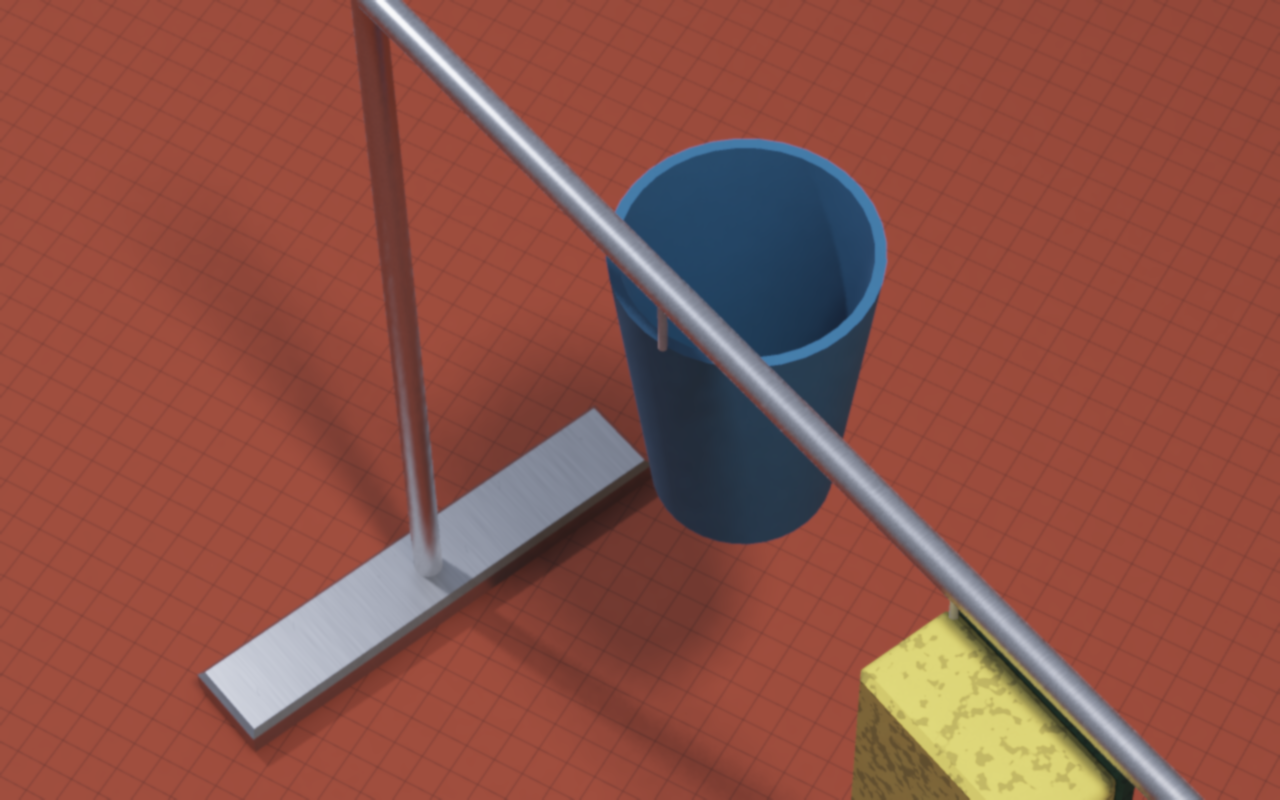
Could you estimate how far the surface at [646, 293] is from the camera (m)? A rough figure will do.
about 1.0 m

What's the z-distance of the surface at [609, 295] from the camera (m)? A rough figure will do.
about 1.4 m

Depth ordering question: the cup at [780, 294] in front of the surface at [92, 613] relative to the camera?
yes

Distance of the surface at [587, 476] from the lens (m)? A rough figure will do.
about 1.3 m

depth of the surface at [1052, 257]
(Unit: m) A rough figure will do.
about 1.4 m

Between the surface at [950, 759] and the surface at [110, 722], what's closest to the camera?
the surface at [950, 759]

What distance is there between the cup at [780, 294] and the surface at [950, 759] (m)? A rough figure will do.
about 0.2 m

